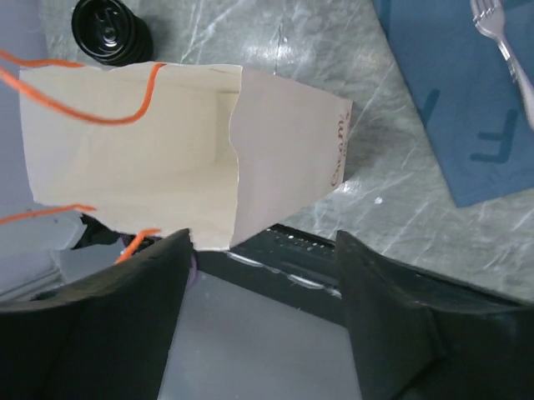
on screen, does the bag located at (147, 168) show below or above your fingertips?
above
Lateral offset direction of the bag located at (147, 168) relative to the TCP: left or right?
left
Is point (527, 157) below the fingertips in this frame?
nope
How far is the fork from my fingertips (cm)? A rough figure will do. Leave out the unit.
35
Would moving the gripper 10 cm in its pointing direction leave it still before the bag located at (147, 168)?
yep
